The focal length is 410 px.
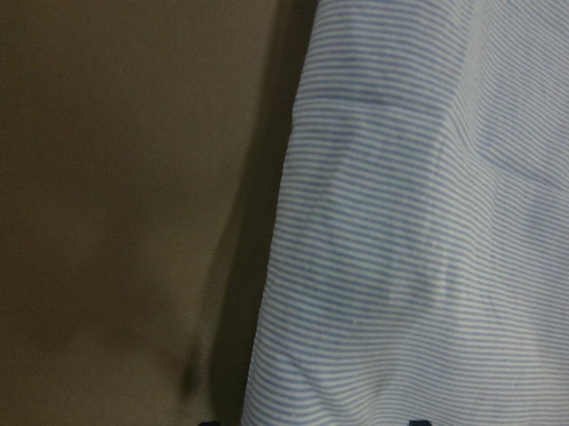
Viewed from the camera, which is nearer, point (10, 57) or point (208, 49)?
point (10, 57)

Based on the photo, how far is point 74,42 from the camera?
0.450 feet

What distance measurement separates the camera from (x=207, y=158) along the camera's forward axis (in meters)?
0.157

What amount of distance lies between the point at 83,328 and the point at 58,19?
0.106m

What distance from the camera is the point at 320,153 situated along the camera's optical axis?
0.159 m

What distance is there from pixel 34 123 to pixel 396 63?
13.1 cm

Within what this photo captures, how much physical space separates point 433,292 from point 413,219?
32 mm

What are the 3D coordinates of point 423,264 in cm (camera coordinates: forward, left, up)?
(16.1, -5.4, -1.9)

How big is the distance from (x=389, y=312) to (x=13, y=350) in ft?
0.441

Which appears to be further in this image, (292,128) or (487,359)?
(487,359)

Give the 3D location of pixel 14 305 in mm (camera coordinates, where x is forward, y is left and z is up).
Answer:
(139, 91, -31)

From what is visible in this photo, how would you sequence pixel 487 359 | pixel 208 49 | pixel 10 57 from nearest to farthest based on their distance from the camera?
1. pixel 10 57
2. pixel 208 49
3. pixel 487 359

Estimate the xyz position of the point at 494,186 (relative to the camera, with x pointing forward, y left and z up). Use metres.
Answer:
(0.198, -0.101, 0.014)

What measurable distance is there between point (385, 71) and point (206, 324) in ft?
0.395

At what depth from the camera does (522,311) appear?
0.214 meters

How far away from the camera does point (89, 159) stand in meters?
0.142

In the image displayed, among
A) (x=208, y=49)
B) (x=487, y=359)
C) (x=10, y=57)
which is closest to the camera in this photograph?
(x=10, y=57)

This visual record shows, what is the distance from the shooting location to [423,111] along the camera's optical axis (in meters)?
0.163

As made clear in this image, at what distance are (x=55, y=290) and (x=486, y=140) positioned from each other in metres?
0.193

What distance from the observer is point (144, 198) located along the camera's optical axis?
15.0 centimetres

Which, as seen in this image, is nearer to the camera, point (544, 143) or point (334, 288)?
point (334, 288)

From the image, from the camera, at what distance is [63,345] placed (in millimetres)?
146

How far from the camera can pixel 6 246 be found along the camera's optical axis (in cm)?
13.6
